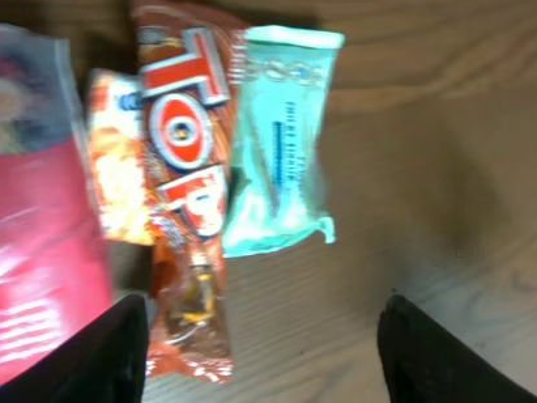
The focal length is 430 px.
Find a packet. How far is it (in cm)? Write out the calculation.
Pixel: (187, 32)
Edge pixels: (189, 4), (189, 374)
Apparent size = 374 - 4 = 370 px
Actual size: about 16.6 cm
Distance = focal length * actual size / apparent size = 430 * 16.6 / 370 = 19.3 cm
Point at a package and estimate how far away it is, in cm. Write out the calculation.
Pixel: (277, 211)
Edge pixels: (278, 248), (288, 28)
Apparent size = sqrt((288 - 278)^2 + (248 - 28)^2) = 220 px
Actual size: about 12.1 cm
Distance = focal length * actual size / apparent size = 430 * 12.1 / 220 = 23.6 cm
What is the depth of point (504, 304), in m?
0.423
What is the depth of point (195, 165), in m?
0.183
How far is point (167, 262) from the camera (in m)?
0.193
